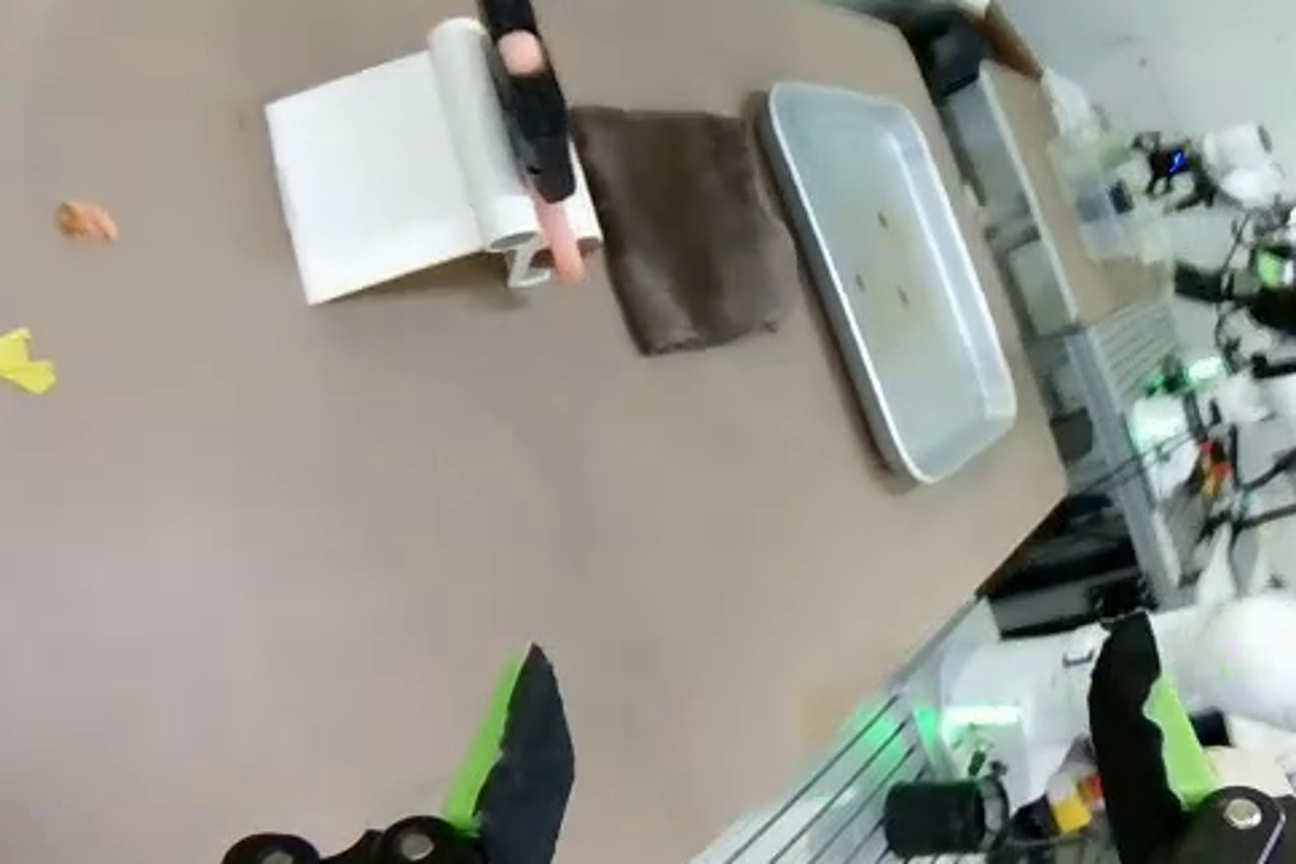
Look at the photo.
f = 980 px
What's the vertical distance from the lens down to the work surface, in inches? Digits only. 15.0
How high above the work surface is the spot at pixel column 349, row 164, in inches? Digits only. 1.1
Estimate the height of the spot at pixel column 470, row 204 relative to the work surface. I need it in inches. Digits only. 2.7
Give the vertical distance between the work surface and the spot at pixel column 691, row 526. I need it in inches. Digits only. 0.0
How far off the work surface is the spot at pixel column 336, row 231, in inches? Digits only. 0.7
